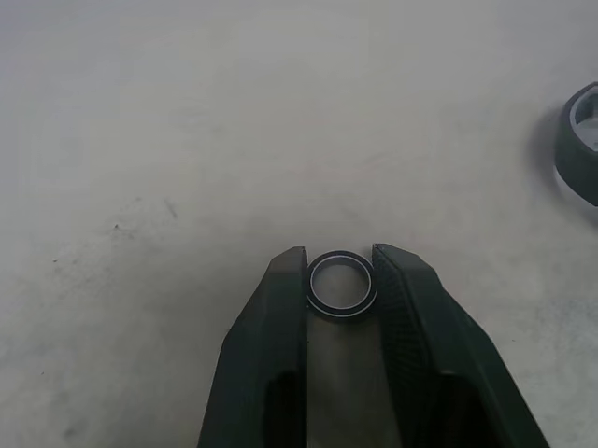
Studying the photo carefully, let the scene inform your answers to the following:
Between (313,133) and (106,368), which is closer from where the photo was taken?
(106,368)

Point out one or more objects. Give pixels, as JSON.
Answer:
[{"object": "small thin ring", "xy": [340, 285]}]

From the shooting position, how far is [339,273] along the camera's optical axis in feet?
0.338

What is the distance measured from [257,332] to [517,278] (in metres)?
0.073

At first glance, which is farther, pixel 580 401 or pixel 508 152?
pixel 508 152

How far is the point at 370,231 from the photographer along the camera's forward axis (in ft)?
0.358

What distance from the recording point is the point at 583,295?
0.304 ft

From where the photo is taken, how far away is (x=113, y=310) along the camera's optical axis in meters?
0.103

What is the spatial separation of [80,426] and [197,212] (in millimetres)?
65

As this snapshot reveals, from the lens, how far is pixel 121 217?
0.121m

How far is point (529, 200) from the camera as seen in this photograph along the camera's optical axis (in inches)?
4.29

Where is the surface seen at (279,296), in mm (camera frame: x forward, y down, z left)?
(72, 13, 3)

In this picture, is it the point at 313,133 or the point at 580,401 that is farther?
the point at 313,133

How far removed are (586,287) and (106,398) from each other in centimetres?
12.5

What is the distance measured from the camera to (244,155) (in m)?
0.130

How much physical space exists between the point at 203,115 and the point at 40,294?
8.2 cm

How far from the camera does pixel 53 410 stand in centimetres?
9.0

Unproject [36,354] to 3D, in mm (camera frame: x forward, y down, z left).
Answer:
(98, 34, 70)
